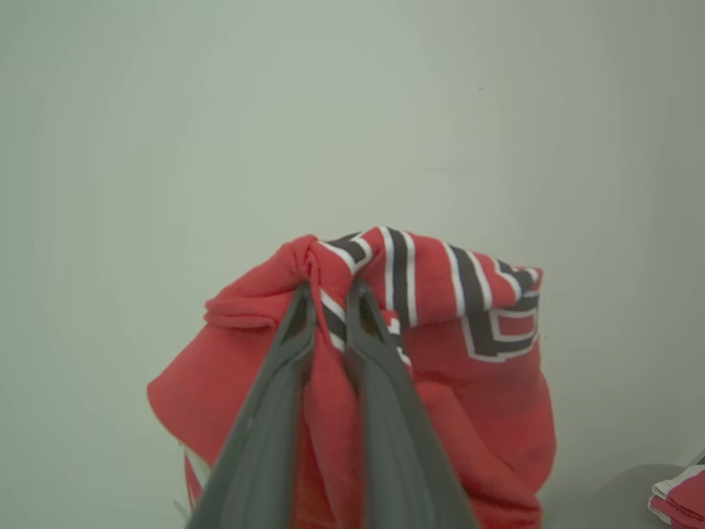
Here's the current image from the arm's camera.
Which has the larger depth value, the spot at pixel (134, 56) or the spot at pixel (484, 129)?
That would be the spot at pixel (484, 129).

Where along the depth axis is the spot at pixel (488, 162), counting from the camera? Measure in centimeters. Roughly is fine.
The camera is 56cm from the spot at pixel (488, 162).

camera to the spot at pixel (559, 126) distance pls
Measure in centimeters. Roughly is fine.
I'd say 60cm.

Report the depth value at the pale wall at (76, 148). Measure in centimeters. Roughly is fine.
It's 36cm away.

Say which is nearer to the lens: the spot at pixel (211, 254) or the spot at pixel (120, 261).
The closer one is the spot at pixel (120, 261).

